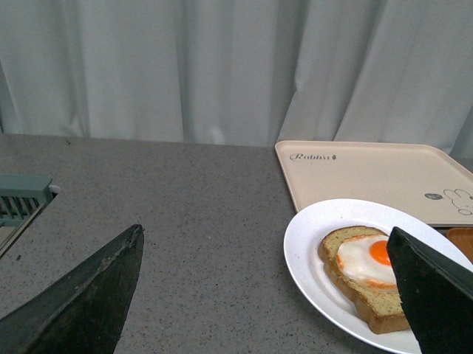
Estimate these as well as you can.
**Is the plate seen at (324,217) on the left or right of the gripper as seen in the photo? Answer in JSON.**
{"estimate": "right"}

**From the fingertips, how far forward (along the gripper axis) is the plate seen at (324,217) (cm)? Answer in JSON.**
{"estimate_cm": 26.2}

